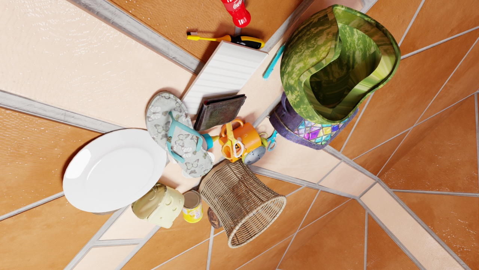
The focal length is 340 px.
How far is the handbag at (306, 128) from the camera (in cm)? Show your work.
Endpoints: (269, 119), (358, 109)
True size ≈ 26.2 cm
Size in the image = √((358 - 269)² + (119 - 109)²) = 90 px
Depth = focal length × true size / size in the image = 340 × 26.2 / 90 = 99.0 cm
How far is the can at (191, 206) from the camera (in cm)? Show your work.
Endpoints: (192, 190), (192, 223)
True size ≈ 10.6 cm
Size in the image = 223 - 190 = 33 px
Depth = focal length × true size / size in the image = 340 × 10.6 / 33 = 109.2 cm
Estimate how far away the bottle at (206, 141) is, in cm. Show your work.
Endpoints: (169, 156), (214, 155)
True size ≈ 11.7 cm
Size in the image = √((214 - 169)² + (156 - 155)²) = 45 px
Depth = focal length × true size / size in the image = 340 × 11.7 / 45 = 88.4 cm
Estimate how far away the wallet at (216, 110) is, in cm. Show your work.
Endpoints: (194, 129), (244, 94)
True size ≈ 14.9 cm
Size in the image = √((244 - 194)² + (129 - 94)²) = 61 px
Depth = focal length × true size / size in the image = 340 × 14.9 / 61 = 83.0 cm
